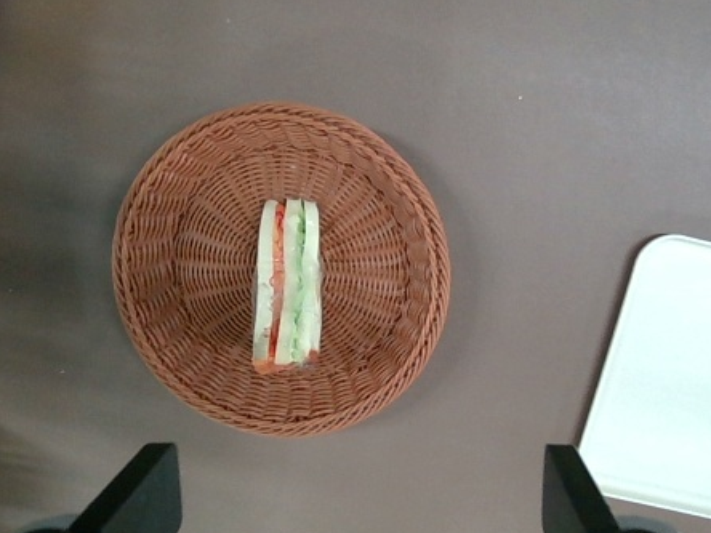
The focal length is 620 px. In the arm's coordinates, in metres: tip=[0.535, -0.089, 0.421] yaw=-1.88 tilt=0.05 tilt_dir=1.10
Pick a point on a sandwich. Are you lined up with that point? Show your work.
Sandwich: at (289, 284)
Going straight down, the gripper lands at: (416, 244)
Error right in the image: about -0.102 m
Error up in the image: about -0.024 m
Image right, in the arm's axes = (cos(yaw), sin(yaw)) = (cos(-1.88), sin(-1.88)) = (-0.304, -0.953)
Image up, in the arm's axes = (-sin(yaw), cos(yaw)) = (0.953, -0.304)
Move = error right * image right + error up * image up = -0.102 * (-0.304, -0.953) + (-0.024) * (0.953, -0.304) = (0.008, 0.105) m
Target = tip + move = (0.535, -0.089) + (0.008, 0.105) = (0.543, 0.016) m
Distance to move = sqrt(0.008^2 + 0.105^2) = 0.105 m
Lined up (within 0.02 m)? 0.105 >= 0.02, so no
